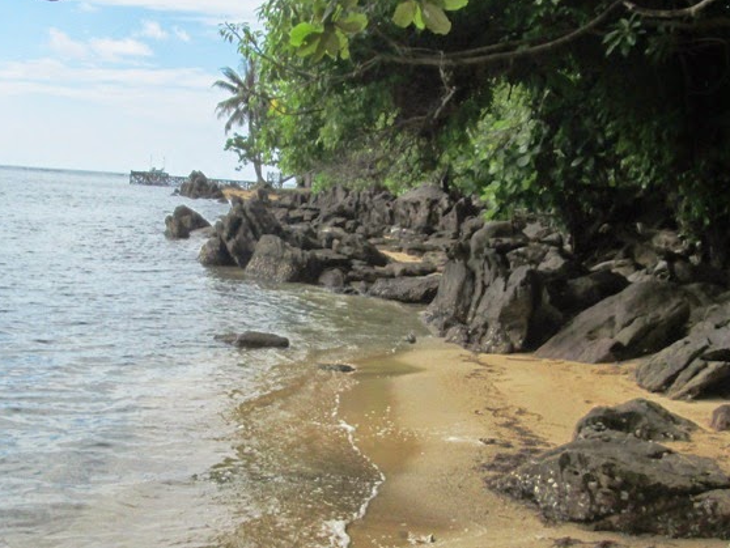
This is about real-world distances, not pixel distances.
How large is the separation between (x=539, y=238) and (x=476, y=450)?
561 inches

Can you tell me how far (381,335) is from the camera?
14.8m

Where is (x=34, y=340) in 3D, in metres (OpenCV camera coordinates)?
(-4.74, 0.96, 12.46)

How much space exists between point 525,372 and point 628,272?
5659mm

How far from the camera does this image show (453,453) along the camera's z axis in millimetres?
7270

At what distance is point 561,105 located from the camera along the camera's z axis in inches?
531

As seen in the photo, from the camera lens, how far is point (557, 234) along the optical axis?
21.1m

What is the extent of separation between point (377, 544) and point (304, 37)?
3.22 meters

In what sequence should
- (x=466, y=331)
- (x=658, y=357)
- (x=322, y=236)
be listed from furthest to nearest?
(x=322, y=236)
(x=466, y=331)
(x=658, y=357)

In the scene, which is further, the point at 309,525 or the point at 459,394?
the point at 459,394

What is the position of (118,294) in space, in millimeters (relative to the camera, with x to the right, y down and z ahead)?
(-5211, 444, 18557)

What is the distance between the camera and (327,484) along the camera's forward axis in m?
6.56

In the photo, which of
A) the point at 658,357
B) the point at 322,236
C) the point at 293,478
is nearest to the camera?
the point at 293,478

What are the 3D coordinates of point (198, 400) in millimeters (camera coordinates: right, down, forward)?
(-1787, 1363, 9435)

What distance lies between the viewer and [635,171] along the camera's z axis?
42.1 feet

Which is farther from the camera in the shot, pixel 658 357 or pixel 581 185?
pixel 581 185

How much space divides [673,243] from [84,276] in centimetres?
1334

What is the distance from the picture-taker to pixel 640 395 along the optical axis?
9.09 m

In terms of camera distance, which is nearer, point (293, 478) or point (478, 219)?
point (293, 478)

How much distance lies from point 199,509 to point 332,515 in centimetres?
91

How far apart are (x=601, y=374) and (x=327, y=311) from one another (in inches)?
320

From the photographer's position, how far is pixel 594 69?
36.9 ft

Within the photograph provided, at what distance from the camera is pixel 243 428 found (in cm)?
827
